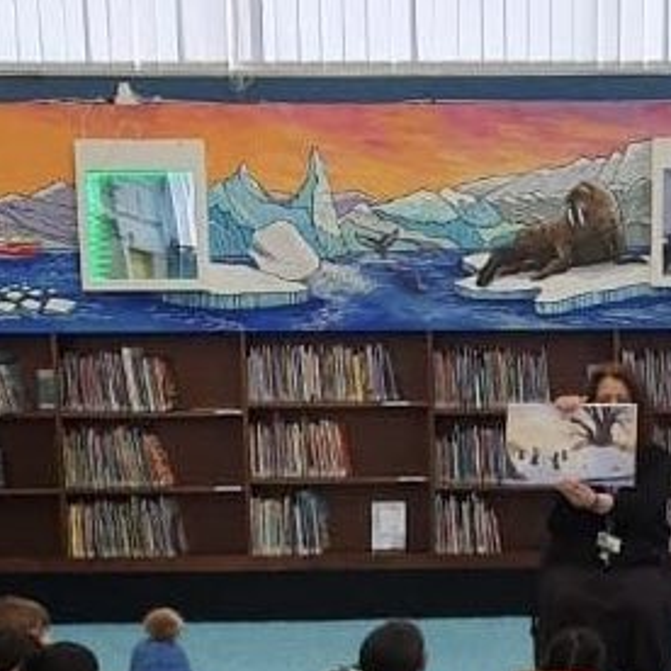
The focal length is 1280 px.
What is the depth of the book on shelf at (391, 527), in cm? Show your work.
Edges: (388, 500), (388, 553)
Actual span ≈ 27.4 cm
Span in pixels = 553 - 500 = 53 px
Distance from the camera = focal length · actual span / span in pixels = 1280 · 27.4 / 53 = 661.7 cm
